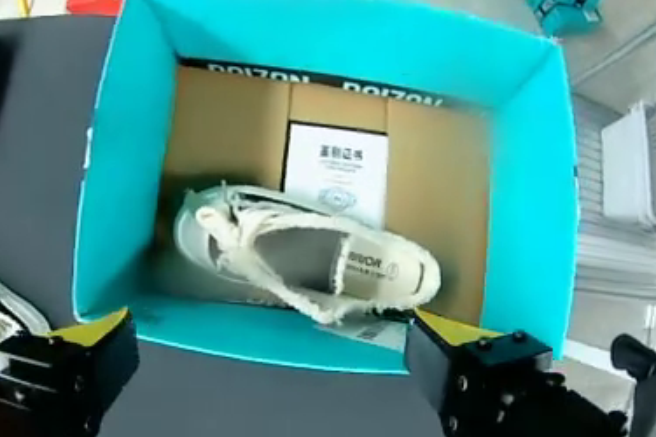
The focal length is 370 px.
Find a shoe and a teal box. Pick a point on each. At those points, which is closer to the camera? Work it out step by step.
Shoe: at (361, 263), depth ≈ 35.5 cm
Teal box: at (504, 70), depth ≈ 30.7 cm
Comparison: 30.7 < 35.5
Closer: teal box
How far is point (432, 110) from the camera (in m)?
0.397
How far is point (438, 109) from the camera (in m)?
0.397
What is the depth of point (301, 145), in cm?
40.5
